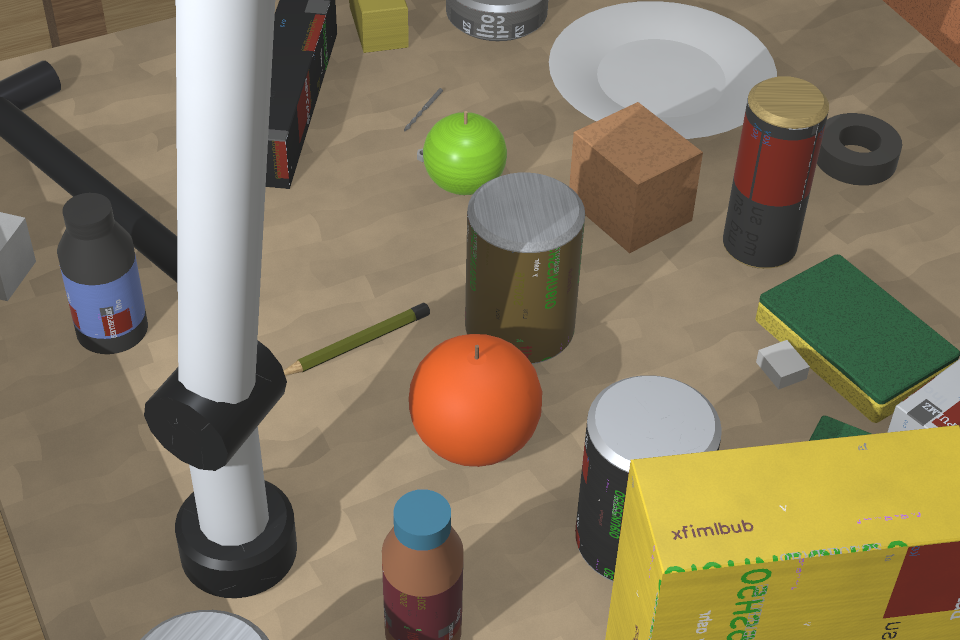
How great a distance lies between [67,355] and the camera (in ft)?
3.41

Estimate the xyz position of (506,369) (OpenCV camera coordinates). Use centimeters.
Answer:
(1.6, 3.0, 94.0)

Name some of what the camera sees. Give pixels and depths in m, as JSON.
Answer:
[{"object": "block", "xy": [380, 24], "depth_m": 1.261}, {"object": "sponge", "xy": [855, 335], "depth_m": 1.032}]

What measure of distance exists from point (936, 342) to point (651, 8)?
0.42 meters

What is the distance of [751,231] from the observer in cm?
108.5

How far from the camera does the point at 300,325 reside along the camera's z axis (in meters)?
1.06

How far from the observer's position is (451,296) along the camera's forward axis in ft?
3.56

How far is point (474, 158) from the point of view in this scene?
3.671 ft

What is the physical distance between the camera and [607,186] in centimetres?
110.4

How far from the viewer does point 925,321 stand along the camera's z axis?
107.8cm

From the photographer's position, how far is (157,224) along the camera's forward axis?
109.4cm

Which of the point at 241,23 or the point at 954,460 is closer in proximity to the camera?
the point at 241,23

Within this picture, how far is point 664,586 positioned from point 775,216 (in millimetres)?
462

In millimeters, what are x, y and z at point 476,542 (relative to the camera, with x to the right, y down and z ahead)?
(-2, 133, 940)

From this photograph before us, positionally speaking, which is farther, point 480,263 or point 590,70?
point 590,70

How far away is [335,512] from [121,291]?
0.665ft

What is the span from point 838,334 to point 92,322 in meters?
0.49

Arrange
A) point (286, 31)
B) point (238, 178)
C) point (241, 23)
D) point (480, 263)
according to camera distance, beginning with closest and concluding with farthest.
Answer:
point (241, 23) < point (238, 178) < point (480, 263) < point (286, 31)
